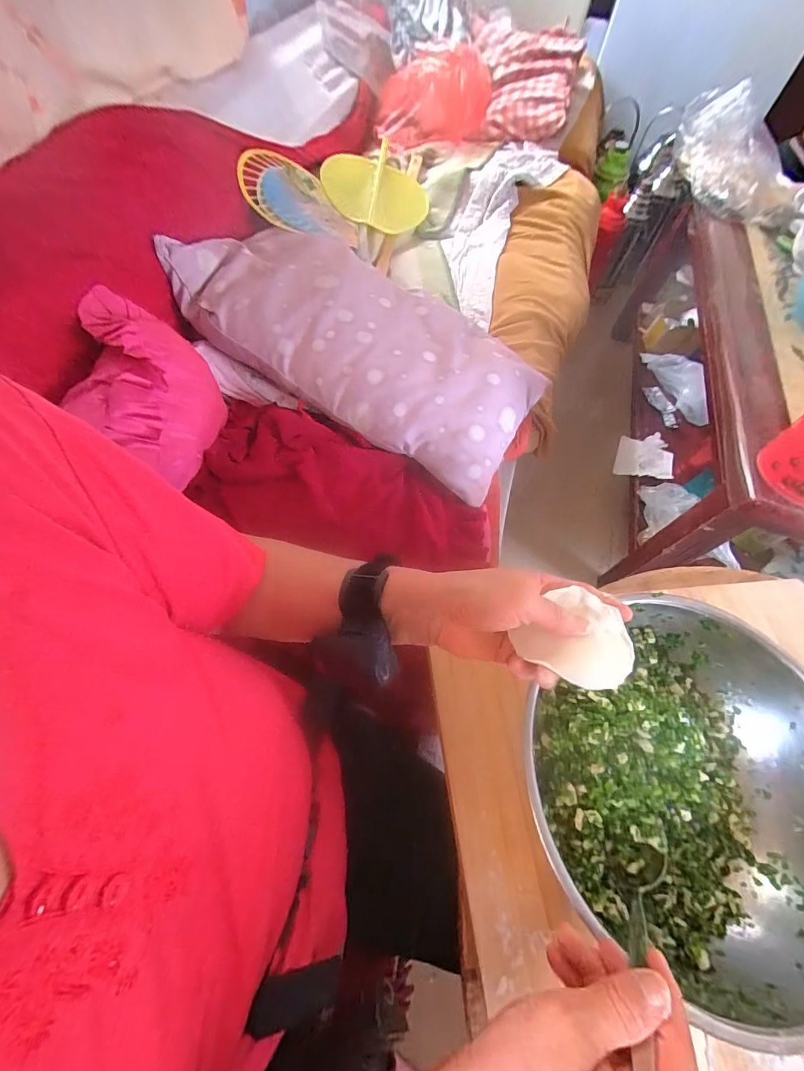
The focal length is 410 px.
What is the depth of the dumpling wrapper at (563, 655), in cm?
29.5
